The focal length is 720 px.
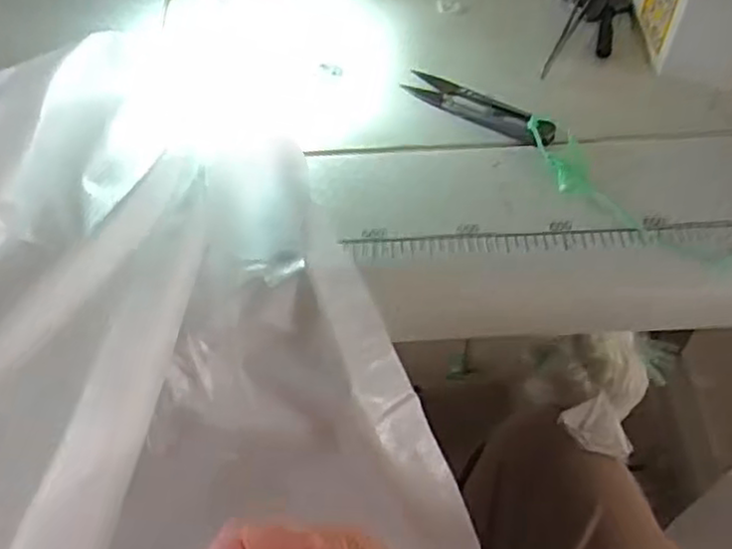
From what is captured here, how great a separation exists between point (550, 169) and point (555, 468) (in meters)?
0.22

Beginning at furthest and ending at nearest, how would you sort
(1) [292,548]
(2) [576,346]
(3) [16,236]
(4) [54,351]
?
(2) [576,346] → (3) [16,236] → (4) [54,351] → (1) [292,548]

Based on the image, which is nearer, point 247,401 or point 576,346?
point 247,401

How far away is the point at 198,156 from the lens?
39.7 cm

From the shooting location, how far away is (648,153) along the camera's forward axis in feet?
1.31

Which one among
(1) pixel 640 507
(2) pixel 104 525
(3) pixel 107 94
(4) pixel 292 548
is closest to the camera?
(4) pixel 292 548

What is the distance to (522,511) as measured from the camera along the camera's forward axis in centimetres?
49.9

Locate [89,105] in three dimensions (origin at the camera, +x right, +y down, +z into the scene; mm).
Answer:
(-151, -92, 392)

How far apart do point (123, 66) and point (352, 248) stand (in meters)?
0.17

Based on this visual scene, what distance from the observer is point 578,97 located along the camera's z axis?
43.1 cm

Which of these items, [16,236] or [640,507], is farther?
[640,507]

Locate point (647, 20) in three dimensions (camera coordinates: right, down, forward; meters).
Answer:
(0.178, -0.160, 0.453)

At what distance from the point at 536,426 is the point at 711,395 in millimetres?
615

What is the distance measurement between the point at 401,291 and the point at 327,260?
4.1 centimetres

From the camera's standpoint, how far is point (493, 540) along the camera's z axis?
49.9 cm

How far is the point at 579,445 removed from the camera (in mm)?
499

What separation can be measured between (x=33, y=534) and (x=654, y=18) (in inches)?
17.13

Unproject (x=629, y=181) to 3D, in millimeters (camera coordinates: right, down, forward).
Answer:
(144, -51, 393)

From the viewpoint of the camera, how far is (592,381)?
522 mm

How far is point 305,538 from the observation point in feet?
0.80

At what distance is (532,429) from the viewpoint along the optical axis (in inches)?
21.05

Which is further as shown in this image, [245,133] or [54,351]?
[245,133]
